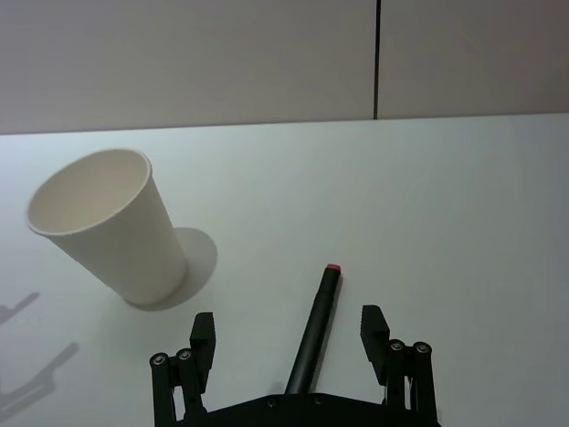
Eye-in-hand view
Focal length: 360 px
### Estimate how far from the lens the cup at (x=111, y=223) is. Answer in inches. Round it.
9 inches or so.

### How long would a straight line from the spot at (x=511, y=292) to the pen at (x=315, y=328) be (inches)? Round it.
About 6 inches, straight-line.

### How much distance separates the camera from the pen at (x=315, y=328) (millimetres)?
Maybe 266 millimetres.

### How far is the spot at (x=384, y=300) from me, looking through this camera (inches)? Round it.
It's roughly 12 inches from the lens.

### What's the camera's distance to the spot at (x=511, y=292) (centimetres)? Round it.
Depth: 28 centimetres.

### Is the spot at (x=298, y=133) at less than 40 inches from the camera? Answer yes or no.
Yes.

